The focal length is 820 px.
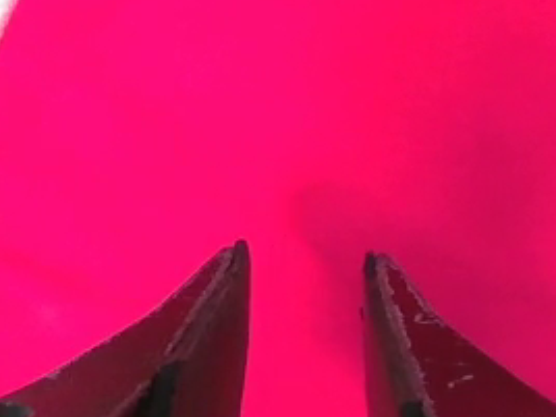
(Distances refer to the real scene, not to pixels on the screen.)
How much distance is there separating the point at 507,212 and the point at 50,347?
0.105m

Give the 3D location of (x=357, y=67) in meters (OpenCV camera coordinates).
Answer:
(0.016, -0.028, 0.158)

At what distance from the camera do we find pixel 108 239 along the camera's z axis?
0.586ft

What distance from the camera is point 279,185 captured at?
16.7 centimetres

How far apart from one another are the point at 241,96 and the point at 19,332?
2.96 inches

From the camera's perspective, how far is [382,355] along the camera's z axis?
0.105 m

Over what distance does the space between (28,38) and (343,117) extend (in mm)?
67

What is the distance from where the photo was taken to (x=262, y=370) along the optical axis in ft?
0.604

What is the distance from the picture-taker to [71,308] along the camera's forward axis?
0.603 ft

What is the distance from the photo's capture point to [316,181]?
166 millimetres

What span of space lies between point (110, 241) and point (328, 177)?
0.050 m

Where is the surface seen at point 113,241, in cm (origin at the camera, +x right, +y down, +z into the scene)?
(-3.5, 0.7, 17.9)

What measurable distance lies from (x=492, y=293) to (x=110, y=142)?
8.6 cm

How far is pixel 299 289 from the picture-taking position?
0.576 feet

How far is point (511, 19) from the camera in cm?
15.2

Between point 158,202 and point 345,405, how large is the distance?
6.2cm

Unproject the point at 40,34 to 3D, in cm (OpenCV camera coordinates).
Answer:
(-4.9, -3.6, 16.9)

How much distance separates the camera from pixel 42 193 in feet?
0.584
